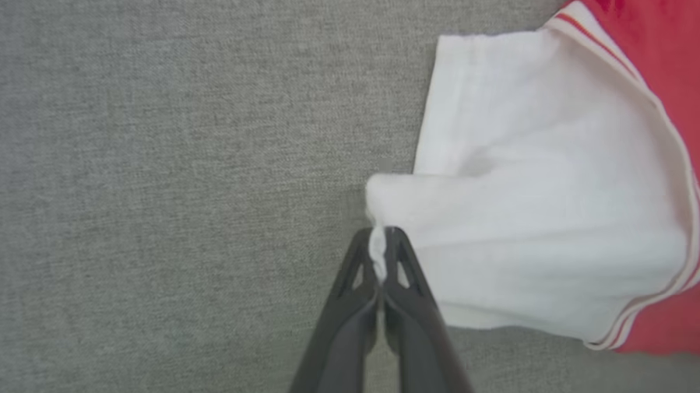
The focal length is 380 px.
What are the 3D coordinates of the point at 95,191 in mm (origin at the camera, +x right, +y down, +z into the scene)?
(-86, -2, 130)

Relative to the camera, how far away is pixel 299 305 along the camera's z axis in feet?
0.459

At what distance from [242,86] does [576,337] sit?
0.161 meters

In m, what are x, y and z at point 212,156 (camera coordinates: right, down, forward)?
(-0.048, -0.014, 0.136)

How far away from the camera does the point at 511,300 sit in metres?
0.132

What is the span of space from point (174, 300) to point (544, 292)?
0.432 feet

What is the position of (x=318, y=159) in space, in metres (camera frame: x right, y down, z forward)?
(-0.012, -0.013, 0.141)

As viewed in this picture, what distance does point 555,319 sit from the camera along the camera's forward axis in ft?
0.456

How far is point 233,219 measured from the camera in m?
0.136

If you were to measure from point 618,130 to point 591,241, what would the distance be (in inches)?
1.93

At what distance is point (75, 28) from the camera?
13.1cm

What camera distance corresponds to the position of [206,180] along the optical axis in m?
0.135

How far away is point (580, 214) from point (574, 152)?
25 millimetres

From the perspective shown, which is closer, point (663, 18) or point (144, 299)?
point (144, 299)

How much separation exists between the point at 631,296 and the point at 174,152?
17.8 cm

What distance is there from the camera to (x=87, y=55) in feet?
0.430

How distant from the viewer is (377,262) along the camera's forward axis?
0.289ft

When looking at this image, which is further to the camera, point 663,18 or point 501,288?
point 663,18

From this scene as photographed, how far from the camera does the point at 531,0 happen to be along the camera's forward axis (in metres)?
0.156

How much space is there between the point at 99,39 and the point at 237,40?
0.046 meters
